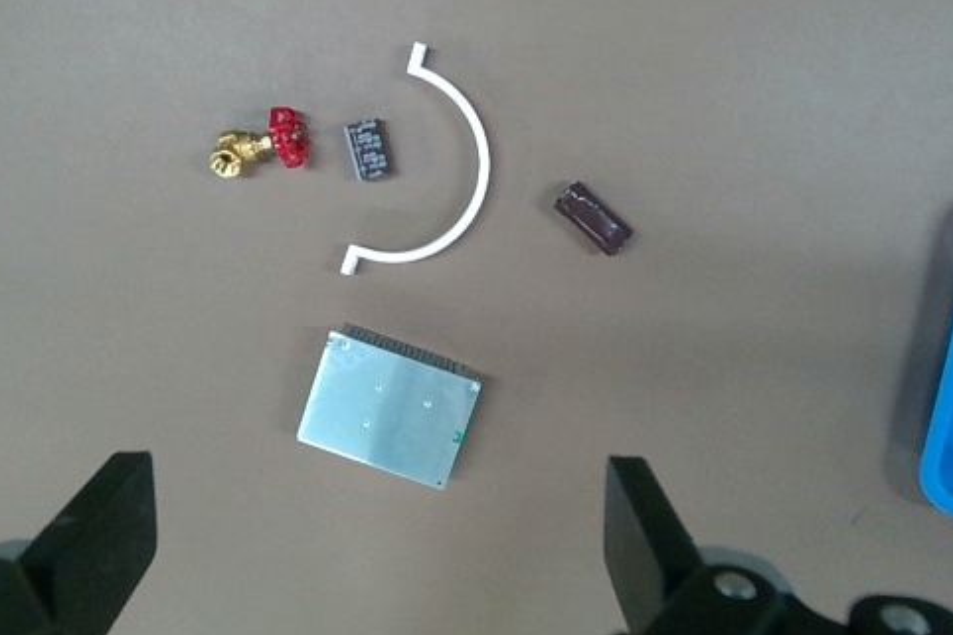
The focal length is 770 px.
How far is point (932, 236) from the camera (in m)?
0.62
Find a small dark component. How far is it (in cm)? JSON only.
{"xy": [576, 204], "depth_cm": 61.8}
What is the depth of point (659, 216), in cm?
63.4
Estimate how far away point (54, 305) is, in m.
0.67
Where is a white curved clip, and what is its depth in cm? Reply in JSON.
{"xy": [418, 70], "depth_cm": 61.8}
